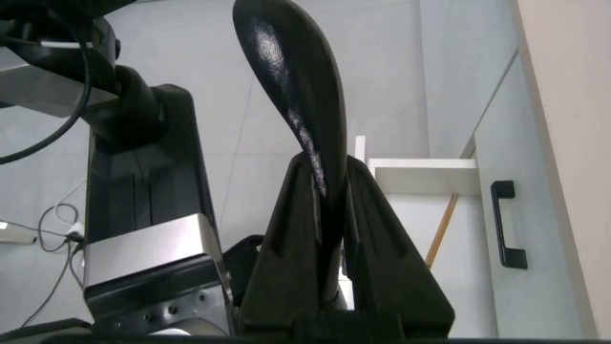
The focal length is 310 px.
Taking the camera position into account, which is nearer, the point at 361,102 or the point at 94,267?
the point at 94,267

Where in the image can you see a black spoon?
(290, 77)

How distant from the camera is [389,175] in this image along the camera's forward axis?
618 millimetres

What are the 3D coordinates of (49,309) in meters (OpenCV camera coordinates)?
(-1.057, 0.574, 1.279)

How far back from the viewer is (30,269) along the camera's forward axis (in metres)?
1.37

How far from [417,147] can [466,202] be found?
0.42 meters

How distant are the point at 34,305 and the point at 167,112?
4.784 ft

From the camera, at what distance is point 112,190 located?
1.188ft

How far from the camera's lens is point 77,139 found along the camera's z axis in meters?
1.60

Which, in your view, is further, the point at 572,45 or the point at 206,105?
the point at 206,105

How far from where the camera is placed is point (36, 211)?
58.00 inches

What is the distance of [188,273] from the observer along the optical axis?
32.3 cm

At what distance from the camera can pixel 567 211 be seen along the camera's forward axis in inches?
9.80

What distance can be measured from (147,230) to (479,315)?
0.57 meters

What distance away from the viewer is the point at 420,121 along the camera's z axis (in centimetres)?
108.5

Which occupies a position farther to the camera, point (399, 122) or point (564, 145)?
point (399, 122)

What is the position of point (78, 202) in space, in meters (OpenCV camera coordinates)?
(-1.047, 0.144, 1.435)

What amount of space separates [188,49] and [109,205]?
158.4cm
